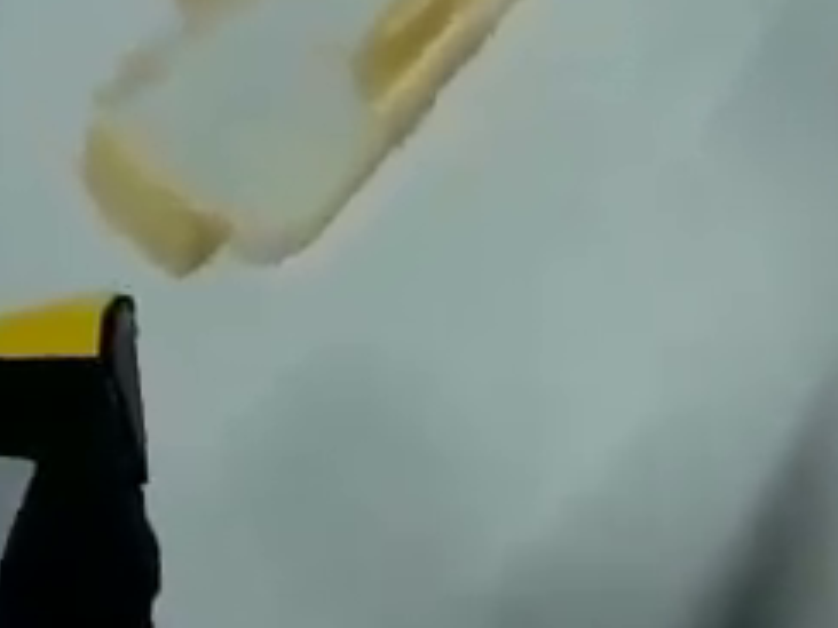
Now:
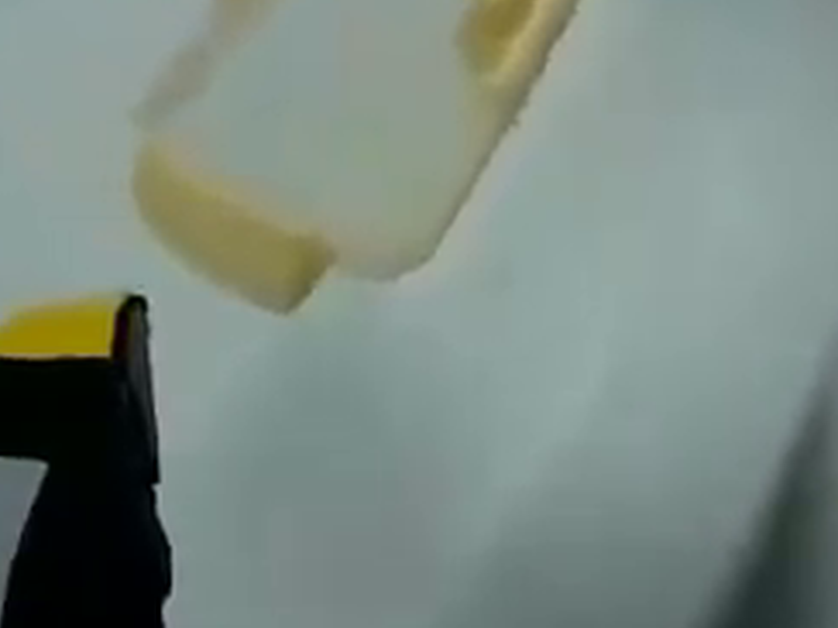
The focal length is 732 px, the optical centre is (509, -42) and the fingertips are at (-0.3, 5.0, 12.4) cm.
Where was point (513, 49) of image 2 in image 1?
[404, 80]
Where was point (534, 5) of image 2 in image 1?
[431, 42]
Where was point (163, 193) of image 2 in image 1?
[104, 165]
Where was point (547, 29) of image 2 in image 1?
[442, 65]
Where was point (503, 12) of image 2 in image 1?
[398, 45]
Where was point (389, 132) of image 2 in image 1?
[295, 138]
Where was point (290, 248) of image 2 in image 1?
[190, 220]
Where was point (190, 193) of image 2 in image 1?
[127, 168]
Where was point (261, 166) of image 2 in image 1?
[188, 153]
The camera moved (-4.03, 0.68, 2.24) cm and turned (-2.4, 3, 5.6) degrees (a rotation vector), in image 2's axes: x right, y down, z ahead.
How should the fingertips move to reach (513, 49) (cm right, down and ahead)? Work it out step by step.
In image 1: (404, 80)
Lens distortion: small
Without the rotation = (404, 80) rotated by (2.4, -3, -5.6) degrees = (376, 61)
Shift in x = 376 - 513 = -137 px
Pixels from centre = 376 - 509 = -133 px
Depth = (focal length × move right - pixels from centre × move ahead) / shift = (732 × (-4.03) - (-133) × 2.24) / (-137) = (-2949.96 - (-297.92)) / (-137) = -2652.04 / (-137) = 19.4 cm
Right of the camera = (x - centre x) × depth / focal length = (513 - 509) × 19.4 / 732 = 0.1 cm
Down from the camera = (y - centre y) × depth / focal length = (49 - (-42)) × 19.4 / 732 = 2.4 cm
Offset = (right, down, depth) - fingertips = (0.1, 2.4, 19.4) - (-0.3, 5.0, 12.4) = (0.4, -2.6, 7.0) cm
Is that point where the fingertips would close? no
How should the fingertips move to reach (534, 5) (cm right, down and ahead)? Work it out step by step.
In image 1: (431, 42)
Lens distortion: small
Without the rotation = (431, 42) rotated by (2.4, -3, -5.6) degrees = (400, 21)
Shift in x = 400 - 534 = -134 px
Pixels from centre = 400 - 509 = -109 px
Depth = (focal length × move right - pixels from centre × move ahead) / shift = (732 × (-4.03) - (-109) × 2.24) / (-134) = (-2949.96 - (-244.16)) / (-134) = -2705.8 / (-134) = 20.2 cm
Right of the camera = (x - centre x) × depth / focal length = (534 - 509) × 20.2 / 732 = 0.7 cm
Down from the camera = (y - centre y) × depth / focal length = (5 - (-42)) × 20.2 / 732 = 1.3 cm
Offset = (right, down, depth) - fingertips = (0.7, 1.3, 20.2) - (-0.3, 5.0, 12.4) = (1.0, -3.7, 7.8) cm
Is that point where the fingertips would close? no
